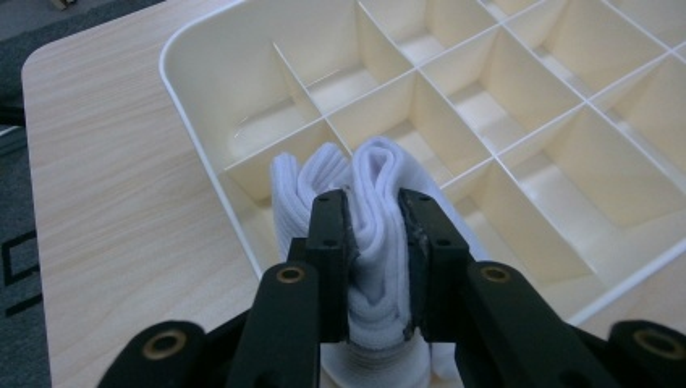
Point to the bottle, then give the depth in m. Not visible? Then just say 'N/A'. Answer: N/A
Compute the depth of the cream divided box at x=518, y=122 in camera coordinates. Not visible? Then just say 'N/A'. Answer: 0.222 m
